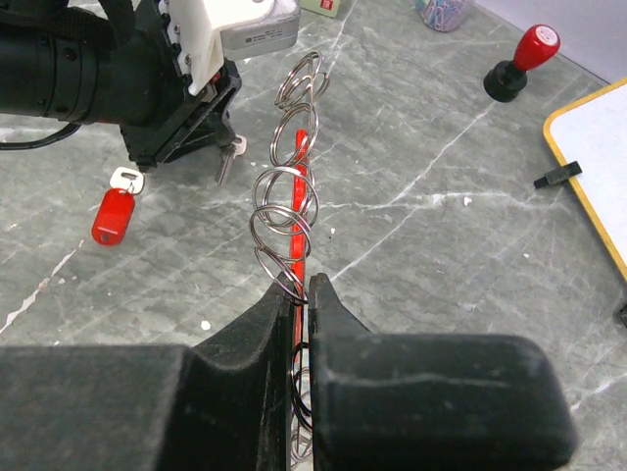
Query: Let me know the depth of the point at x=56, y=84. Answer in m. Round it.
Result: 0.18 metres
Query: Could you estimate how far the point at x=189, y=200 is from the camera? Answer in m. Round it.
Result: 0.32 metres
Query: In this picture, how far from the camera is the point at x=352, y=163? Answer in m. Round it.
Result: 0.37 metres
Query: How big is the depth gap between the point at x=580, y=399 and the point at x=62, y=39? Answer in m. Round it.
Result: 0.15 metres
